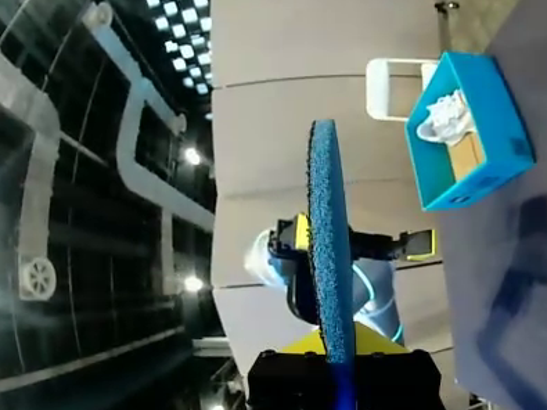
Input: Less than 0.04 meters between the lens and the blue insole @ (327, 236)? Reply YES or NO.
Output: NO
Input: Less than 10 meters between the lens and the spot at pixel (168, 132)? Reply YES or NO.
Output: YES
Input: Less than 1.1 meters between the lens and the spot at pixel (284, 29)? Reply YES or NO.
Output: NO
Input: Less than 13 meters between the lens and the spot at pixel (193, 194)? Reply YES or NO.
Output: YES
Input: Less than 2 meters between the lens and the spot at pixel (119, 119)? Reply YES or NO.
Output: NO
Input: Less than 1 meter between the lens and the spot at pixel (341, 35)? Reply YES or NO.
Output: NO
